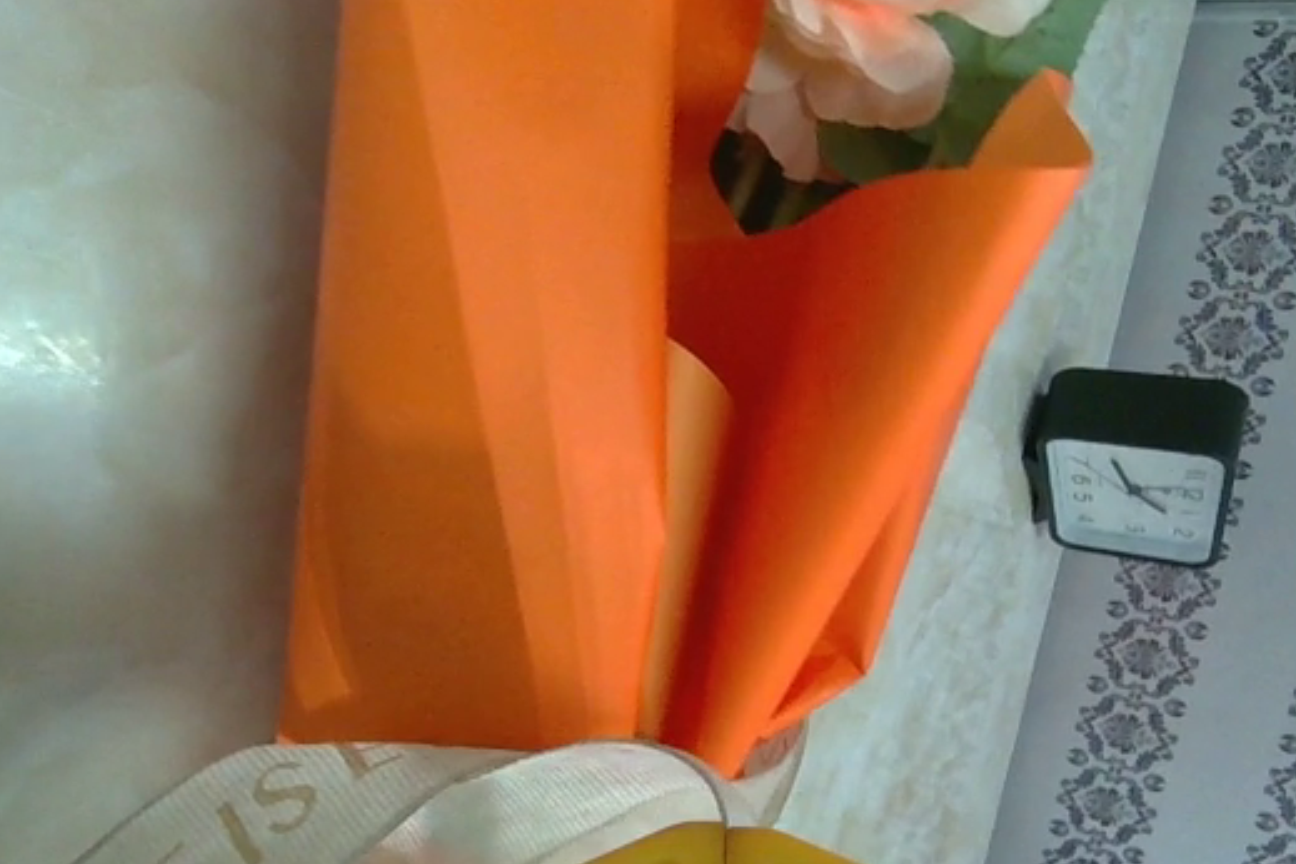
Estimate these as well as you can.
### Quick check: the clock wider than 5 centimetres? (Y/N)
Y

### Which of the orange paper or the clock is the shorter distance from the camera?
Weighing the orange paper against the clock for camera distance, the nearer is the orange paper.

